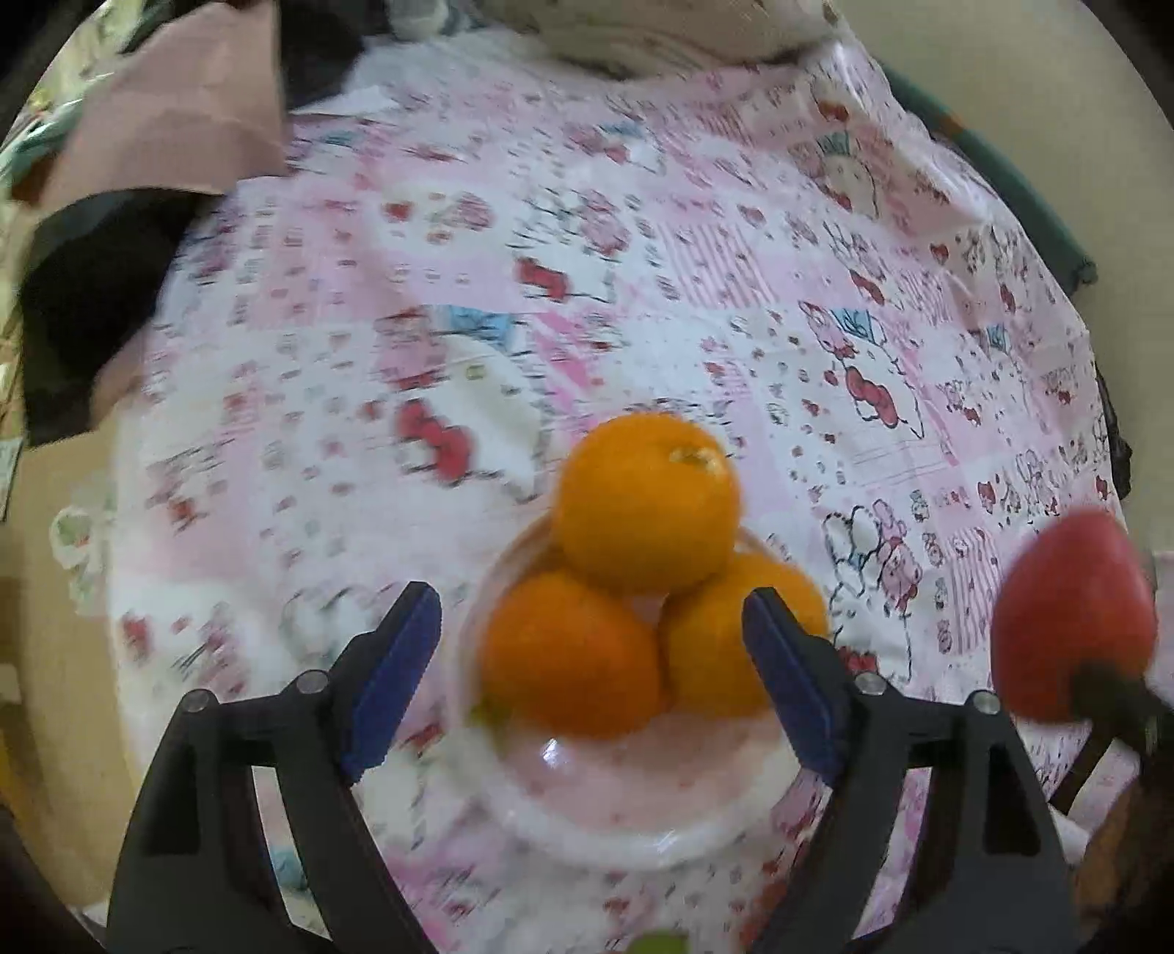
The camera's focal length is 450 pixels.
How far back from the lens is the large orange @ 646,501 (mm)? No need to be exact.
166
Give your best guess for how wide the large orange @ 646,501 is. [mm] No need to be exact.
76
